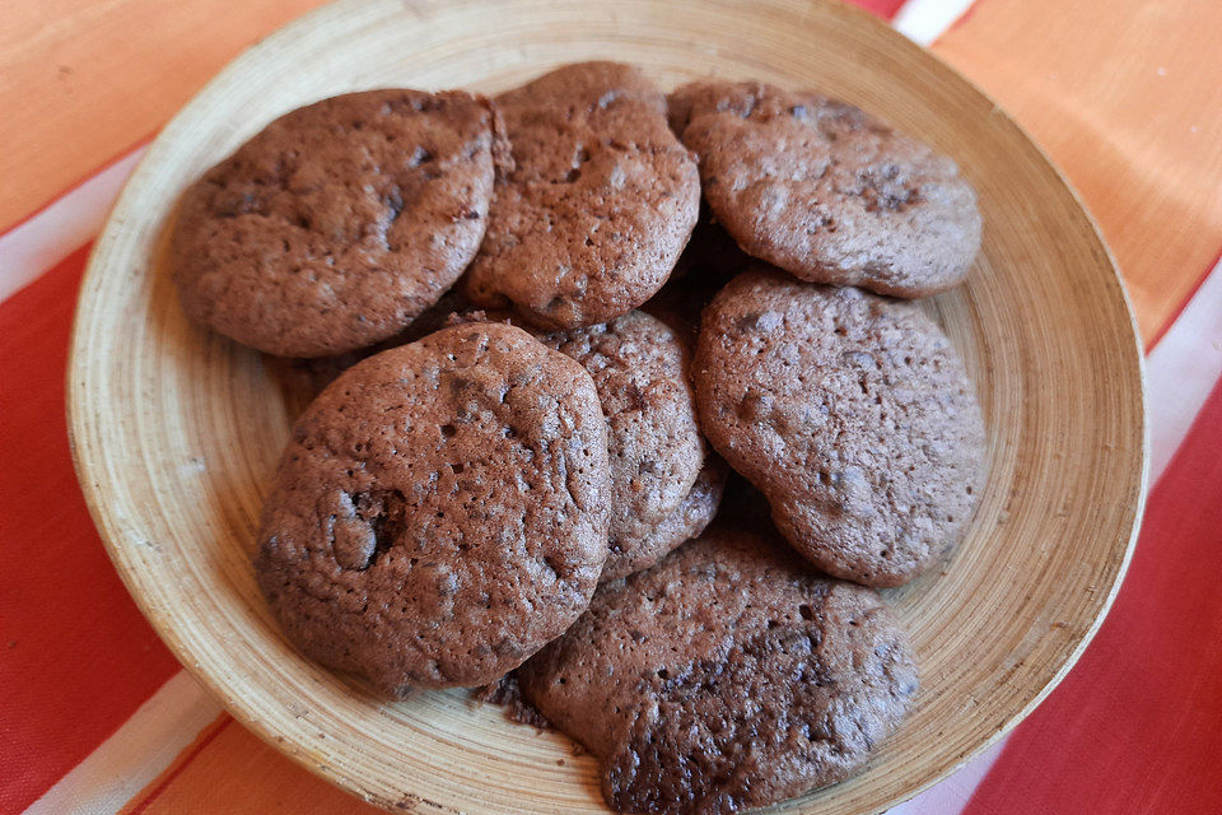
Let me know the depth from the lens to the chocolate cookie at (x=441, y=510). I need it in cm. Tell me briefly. The chocolate cookie at (x=441, y=510) sits 18.4 centimetres from the camera.
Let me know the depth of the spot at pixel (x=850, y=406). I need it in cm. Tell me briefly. The spot at pixel (x=850, y=406) sits 20.2 centimetres from the camera.
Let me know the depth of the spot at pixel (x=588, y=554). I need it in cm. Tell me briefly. The spot at pixel (x=588, y=554) sits 18.2 centimetres from the camera.
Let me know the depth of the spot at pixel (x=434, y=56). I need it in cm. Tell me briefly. The spot at pixel (x=434, y=56) sits 24.2 centimetres from the camera.
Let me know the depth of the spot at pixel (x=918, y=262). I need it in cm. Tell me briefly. The spot at pixel (x=918, y=262) sits 20.9 centimetres from the camera.
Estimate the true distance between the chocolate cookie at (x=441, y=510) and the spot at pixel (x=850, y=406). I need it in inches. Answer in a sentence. A string stretched from the chocolate cookie at (x=441, y=510) to the spot at pixel (x=850, y=406) would measure 3.3 inches.
